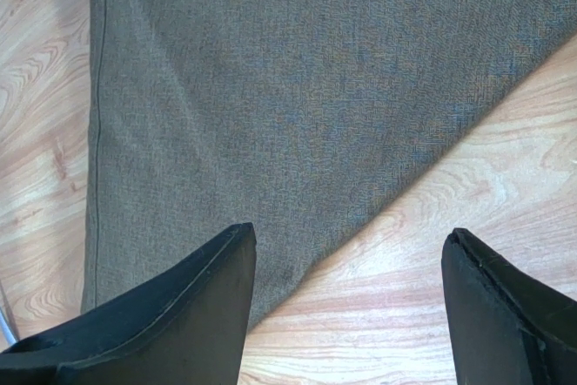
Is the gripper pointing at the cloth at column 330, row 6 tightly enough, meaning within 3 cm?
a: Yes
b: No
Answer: b: No
